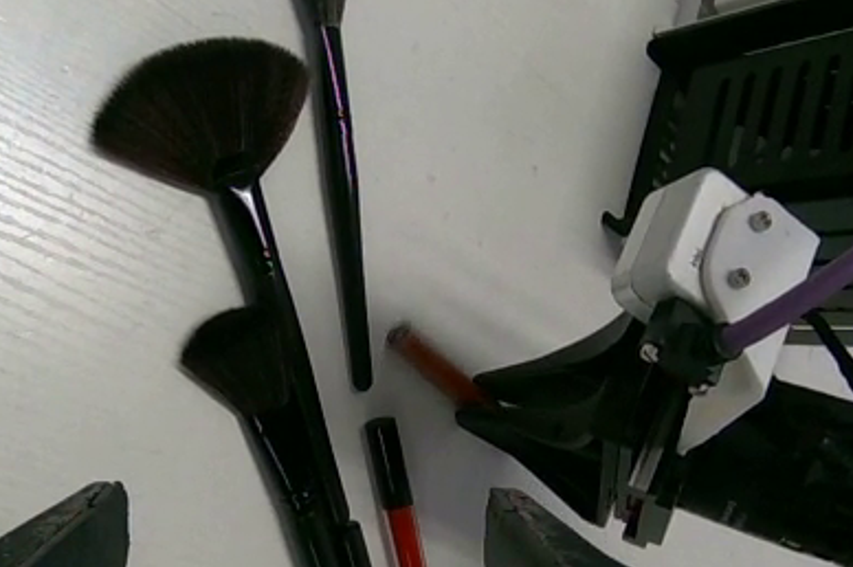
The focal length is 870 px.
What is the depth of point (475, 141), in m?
0.390
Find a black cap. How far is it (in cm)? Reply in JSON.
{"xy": [381, 431], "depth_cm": 35.9}
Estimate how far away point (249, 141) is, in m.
0.303
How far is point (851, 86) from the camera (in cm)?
37.9
